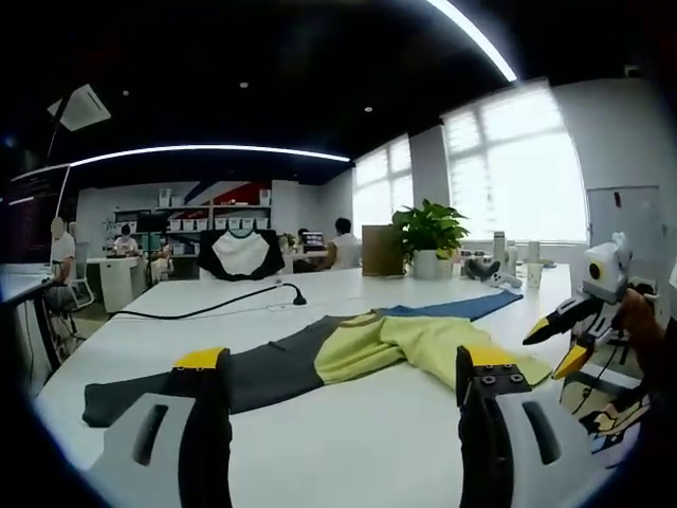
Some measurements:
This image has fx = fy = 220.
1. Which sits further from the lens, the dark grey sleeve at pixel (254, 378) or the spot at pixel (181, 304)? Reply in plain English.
The spot at pixel (181, 304) is further away.
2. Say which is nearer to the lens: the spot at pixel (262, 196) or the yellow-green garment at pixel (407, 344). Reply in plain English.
That would be the yellow-green garment at pixel (407, 344).
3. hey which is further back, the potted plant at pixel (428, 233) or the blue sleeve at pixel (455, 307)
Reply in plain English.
Farther: the potted plant
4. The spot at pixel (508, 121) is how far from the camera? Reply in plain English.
Somewhere near 67 inches.
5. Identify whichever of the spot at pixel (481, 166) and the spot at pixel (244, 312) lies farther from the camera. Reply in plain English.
The spot at pixel (481, 166) is the farther one.
